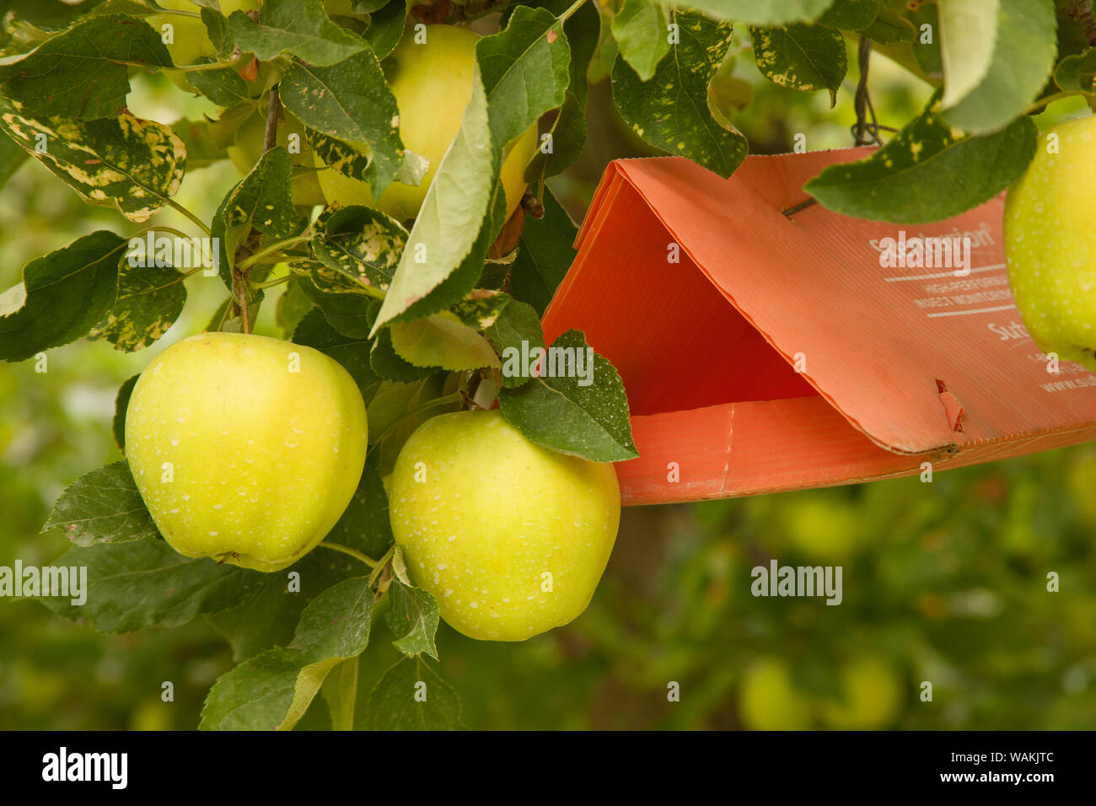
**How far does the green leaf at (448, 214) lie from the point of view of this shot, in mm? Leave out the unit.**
461

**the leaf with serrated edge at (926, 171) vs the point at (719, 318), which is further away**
point at (719, 318)

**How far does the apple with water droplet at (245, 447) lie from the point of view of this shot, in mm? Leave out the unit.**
500

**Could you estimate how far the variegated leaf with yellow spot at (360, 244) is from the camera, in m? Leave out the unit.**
0.498

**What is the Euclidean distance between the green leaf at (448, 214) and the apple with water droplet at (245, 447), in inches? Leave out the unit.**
4.2

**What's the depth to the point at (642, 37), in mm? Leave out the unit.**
485

